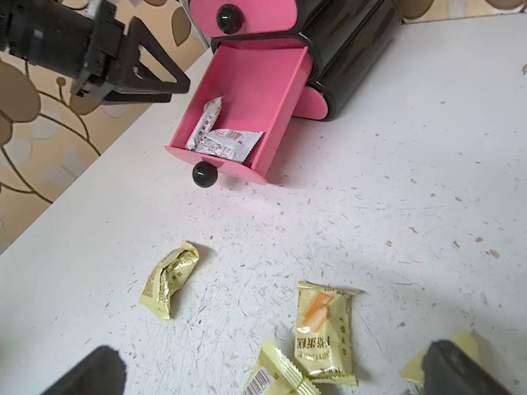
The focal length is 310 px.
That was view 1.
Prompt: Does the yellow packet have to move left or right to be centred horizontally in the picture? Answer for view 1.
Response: right

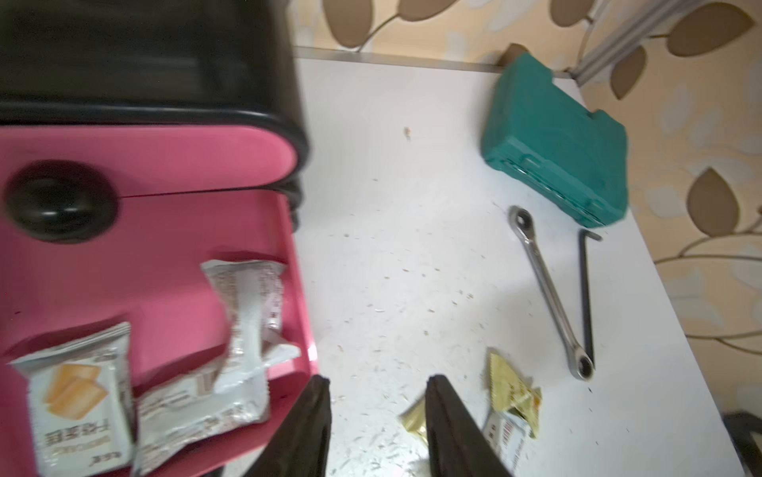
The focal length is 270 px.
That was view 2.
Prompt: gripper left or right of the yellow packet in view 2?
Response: left

